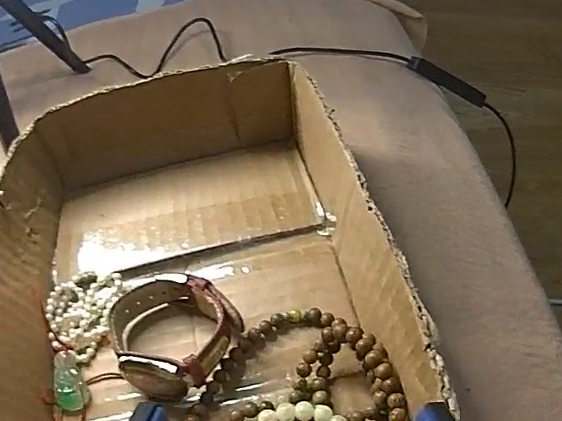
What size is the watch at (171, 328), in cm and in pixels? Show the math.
Real size: about 5.8 cm
Opposite edges: (128, 381), (210, 283)
Size in pixels = sqrt((210 - 128)^2 + (381 - 283)^2) = 128 px
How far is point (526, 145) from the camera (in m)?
0.79
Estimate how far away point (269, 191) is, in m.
0.28
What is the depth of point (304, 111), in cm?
26.9
